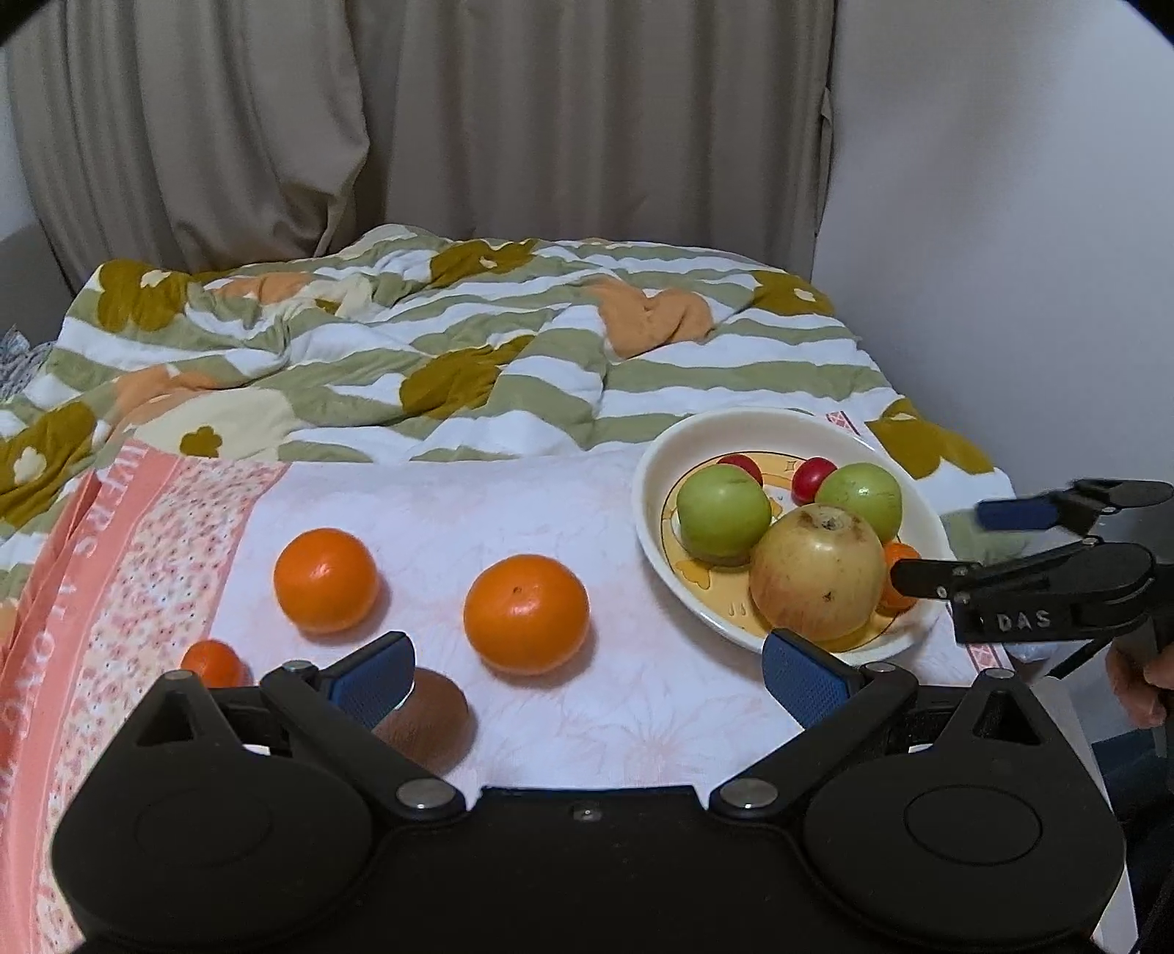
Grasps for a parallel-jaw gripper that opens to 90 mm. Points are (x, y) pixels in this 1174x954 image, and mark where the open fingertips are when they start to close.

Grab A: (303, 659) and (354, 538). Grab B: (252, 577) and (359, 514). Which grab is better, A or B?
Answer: A

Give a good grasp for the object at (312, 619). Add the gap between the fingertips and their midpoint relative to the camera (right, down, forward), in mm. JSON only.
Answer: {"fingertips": [[272, 630], [393, 561]], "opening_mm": 79, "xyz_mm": [-140, 46, 274]}

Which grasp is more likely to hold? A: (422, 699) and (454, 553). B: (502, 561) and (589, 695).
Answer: B

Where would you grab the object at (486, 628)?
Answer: [[445, 635], [609, 620]]

